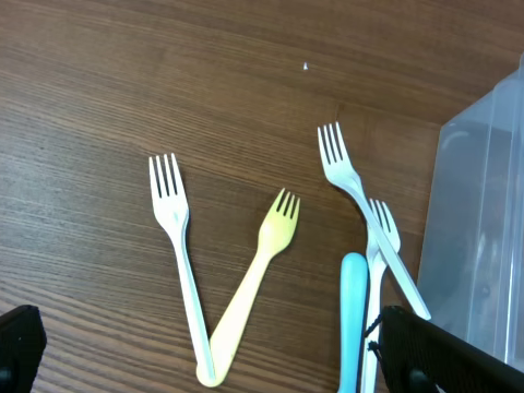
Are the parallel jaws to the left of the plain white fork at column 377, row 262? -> Yes
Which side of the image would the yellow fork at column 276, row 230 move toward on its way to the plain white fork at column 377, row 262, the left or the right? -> Right
